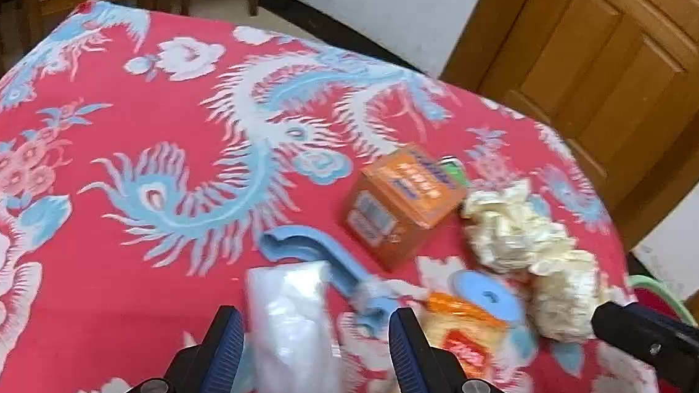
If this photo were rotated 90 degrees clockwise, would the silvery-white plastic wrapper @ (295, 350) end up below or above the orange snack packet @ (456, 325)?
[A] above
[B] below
[A] above
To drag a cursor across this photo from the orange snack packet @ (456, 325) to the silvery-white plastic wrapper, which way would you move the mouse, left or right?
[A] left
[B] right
[A] left
